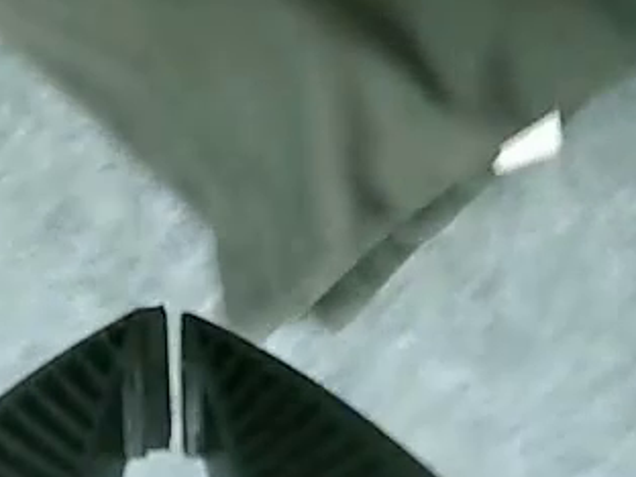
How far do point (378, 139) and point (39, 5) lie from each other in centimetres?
8.5

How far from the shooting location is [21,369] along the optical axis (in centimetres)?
24.0

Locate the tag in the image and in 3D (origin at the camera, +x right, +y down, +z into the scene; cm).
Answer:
[526, 145], at (4.8, -2.1, 21.6)

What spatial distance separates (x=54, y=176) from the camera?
222mm

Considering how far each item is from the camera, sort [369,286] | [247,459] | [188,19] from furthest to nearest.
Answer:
[369,286]
[188,19]
[247,459]

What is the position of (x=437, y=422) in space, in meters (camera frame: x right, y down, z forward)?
(0.030, 0.046, 0.242)

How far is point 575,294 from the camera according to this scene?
22.9 centimetres

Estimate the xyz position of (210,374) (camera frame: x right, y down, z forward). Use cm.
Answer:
(-1.4, 1.8, 12.3)

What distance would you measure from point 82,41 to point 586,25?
0.373ft

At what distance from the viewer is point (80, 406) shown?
0.110 metres

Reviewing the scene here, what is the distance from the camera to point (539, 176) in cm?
21.9

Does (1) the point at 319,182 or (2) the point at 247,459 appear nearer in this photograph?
(2) the point at 247,459

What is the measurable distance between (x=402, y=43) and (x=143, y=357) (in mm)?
113

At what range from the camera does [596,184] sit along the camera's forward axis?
0.219m

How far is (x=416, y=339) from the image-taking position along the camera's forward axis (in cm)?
23.4

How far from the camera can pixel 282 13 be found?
0.207 m

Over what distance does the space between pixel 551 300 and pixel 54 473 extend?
156mm
